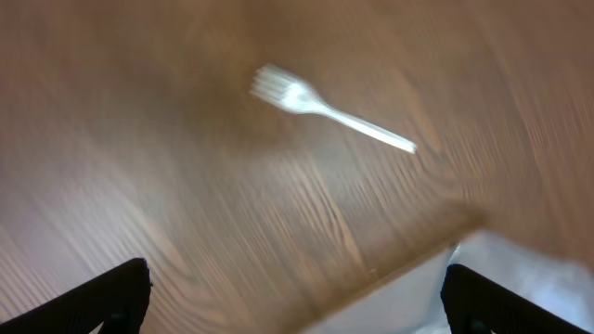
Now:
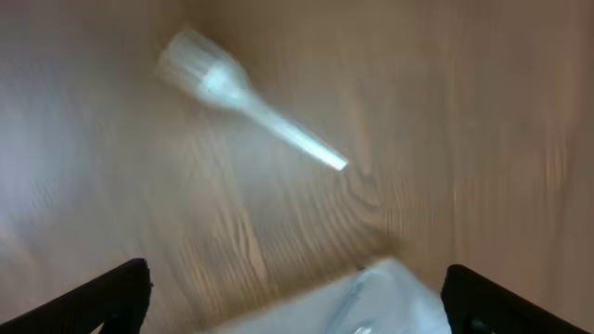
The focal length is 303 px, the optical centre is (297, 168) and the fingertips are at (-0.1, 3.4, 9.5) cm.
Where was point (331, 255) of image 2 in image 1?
[420, 234]
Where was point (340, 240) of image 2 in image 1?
[425, 219]
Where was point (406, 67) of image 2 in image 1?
[448, 50]
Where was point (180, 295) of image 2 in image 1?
[292, 286]
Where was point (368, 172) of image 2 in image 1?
[439, 150]
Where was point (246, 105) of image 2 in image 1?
[320, 108]
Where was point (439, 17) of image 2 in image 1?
out of view
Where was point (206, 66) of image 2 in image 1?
[285, 86]
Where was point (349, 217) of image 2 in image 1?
[429, 195]
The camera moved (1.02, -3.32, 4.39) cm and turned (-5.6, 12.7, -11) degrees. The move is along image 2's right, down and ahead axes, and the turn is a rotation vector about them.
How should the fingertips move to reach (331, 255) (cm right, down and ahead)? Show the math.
Same point in image 1: (420, 234)
Lens distortion: small
With the camera's turn undone = (420, 234) rotated by (5.6, -12.7, 11) degrees = (335, 215)
Disparity in y = 215 - 255 = -40 px
Pixels from centre = 215 - 168 = 47 px
Depth = (focal length · move down - pixels from centre · move ahead) / disparity = (303 · (-3.32) - 47 · 4.39) / (-40) = (-1005.96 - 206.33) / (-40) = -1212.29 / (-40) = 30.3 cm
Right of the camera = (x - centre x) · depth / focal length = (331 - 297) · 30.3 / 303 = 3.4 cm
Down from the camera = (y - centre y) · depth / focal length = (255 - 168) · 30.3 / 303 = 8.7 cm
Offset = (right, down, depth) - fingertips = (3.4, 8.7, 30.3) - (-0.1, 3.4, 9.5) = (3.5, 5.3, 20.8) cm
Would the fingertips close on that exact spot? no
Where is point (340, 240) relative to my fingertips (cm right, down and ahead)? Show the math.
Same point in image 1: (425, 219)
Lens distortion: small
With the camera's turn undone = (425, 219) rotated by (5.6, -12.7, 11) degrees = (342, 202)
Disparity in y = 202 - 240 = -38 px
Pixels from centre = 202 - 168 = 34 px
Depth = (focal length · move down - pixels from centre · move ahead) / disparity = (303 · (-3.32) - 34 · 4.39) / (-38) = (-1005.96 - 149.26) / (-38) = -1155.22 / (-38) = 30.4 cm
Right of the camera = (x - centre x) · depth / focal length = (340 - 297) · 30.4 / 303 = 4.3 cm
Down from the camera = (y - centre y) · depth / focal length = (240 - 168) · 30.4 / 303 = 7.2 cm
Offset = (right, down, depth) - fingertips = (4.3, 7.2, 30.4) - (-0.1, 3.4, 9.5) = (4.4, 3.8, 20.9) cm
Would the fingertips close on that exact spot? no
